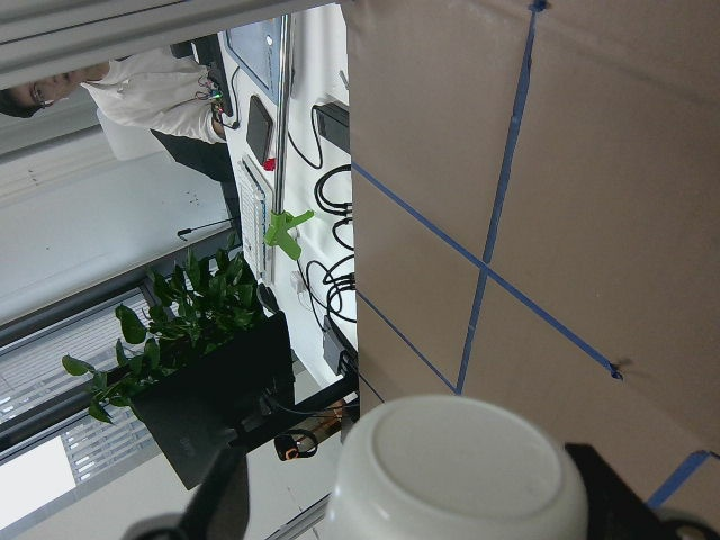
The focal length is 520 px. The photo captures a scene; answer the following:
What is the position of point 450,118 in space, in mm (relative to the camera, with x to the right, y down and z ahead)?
(81, -140, 483)

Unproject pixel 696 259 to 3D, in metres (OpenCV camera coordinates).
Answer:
(0.220, -0.007, 0.343)

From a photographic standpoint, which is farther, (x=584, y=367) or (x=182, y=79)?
(x=182, y=79)

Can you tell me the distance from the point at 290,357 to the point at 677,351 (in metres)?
0.856

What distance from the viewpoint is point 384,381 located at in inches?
36.22

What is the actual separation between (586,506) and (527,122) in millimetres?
353

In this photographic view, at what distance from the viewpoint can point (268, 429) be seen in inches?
45.47

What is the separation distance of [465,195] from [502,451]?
42.1cm

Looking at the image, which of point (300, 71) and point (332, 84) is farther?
point (300, 71)

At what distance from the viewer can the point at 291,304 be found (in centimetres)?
146.3

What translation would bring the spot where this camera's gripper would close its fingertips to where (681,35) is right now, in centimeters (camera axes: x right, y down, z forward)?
(16.8, -19.0, 13.2)

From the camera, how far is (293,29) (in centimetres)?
78.6

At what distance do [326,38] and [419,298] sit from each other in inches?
15.14

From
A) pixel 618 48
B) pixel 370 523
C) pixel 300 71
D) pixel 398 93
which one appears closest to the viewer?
pixel 370 523

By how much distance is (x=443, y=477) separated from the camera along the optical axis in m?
0.109

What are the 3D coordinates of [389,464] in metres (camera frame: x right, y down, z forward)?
(0.006, 0.042, 0.112)

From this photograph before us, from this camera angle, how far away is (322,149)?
883mm

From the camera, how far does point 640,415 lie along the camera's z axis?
0.447 meters

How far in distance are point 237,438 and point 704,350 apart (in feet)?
3.150

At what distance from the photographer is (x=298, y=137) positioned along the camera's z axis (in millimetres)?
950

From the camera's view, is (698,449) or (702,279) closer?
(702,279)

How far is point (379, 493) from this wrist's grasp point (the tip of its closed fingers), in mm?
55

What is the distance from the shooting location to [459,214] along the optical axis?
0.534 m

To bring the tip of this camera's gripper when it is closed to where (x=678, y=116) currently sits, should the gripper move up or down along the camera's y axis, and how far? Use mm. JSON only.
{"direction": "up", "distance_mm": 150}

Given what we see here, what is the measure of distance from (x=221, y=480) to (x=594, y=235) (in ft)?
1.179

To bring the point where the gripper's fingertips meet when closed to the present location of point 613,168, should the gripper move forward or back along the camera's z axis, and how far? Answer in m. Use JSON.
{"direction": "forward", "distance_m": 0.205}

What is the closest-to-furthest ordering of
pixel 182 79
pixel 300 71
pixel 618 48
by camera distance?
1. pixel 618 48
2. pixel 300 71
3. pixel 182 79
